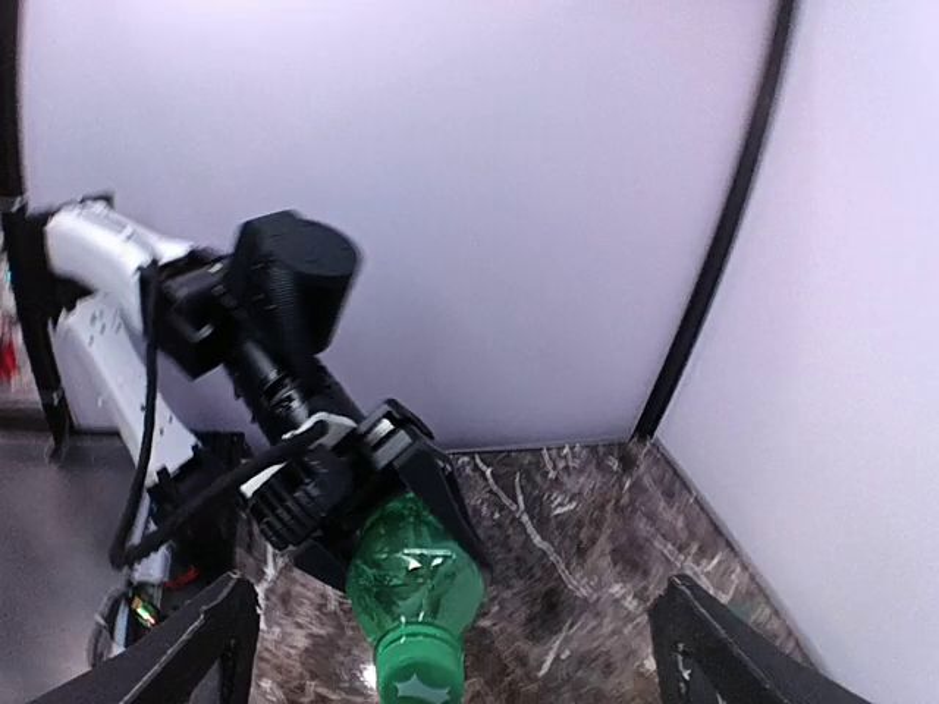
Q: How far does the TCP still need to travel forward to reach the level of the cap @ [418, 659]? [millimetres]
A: 23 mm
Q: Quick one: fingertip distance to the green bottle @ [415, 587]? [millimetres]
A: 104 mm
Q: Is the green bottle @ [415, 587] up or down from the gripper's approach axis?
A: down
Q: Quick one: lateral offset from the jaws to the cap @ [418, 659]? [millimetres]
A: 12 mm to the left
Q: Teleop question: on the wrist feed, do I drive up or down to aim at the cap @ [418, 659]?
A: down
